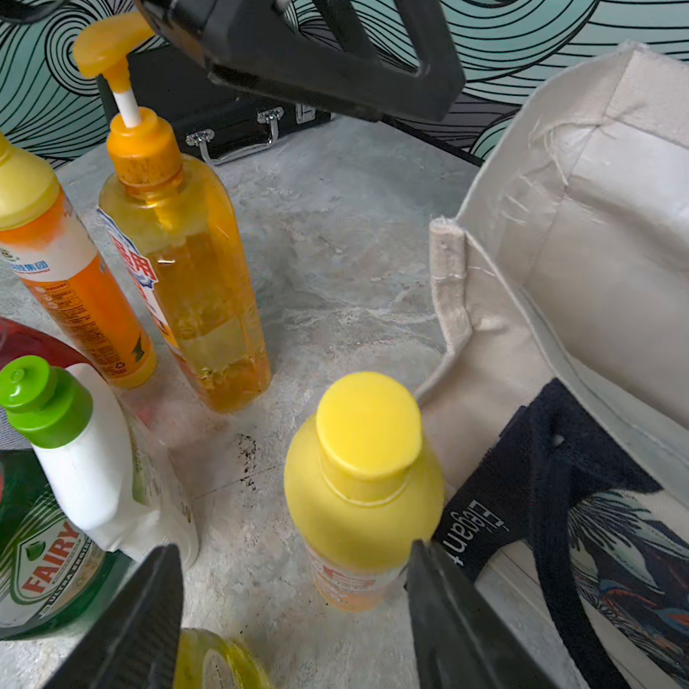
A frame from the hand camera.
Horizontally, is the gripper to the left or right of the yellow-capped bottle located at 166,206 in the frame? right
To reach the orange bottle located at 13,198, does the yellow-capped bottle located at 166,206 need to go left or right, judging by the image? left
